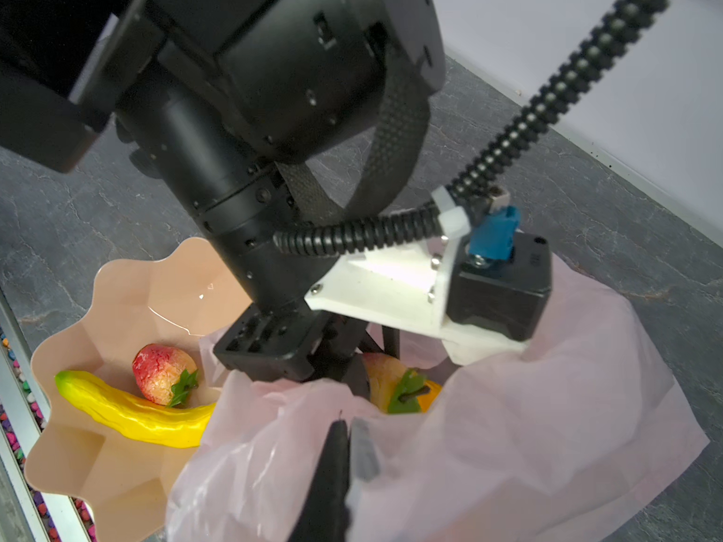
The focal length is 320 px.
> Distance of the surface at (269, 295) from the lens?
131mm
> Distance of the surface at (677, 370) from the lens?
370mm
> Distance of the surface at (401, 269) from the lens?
117mm
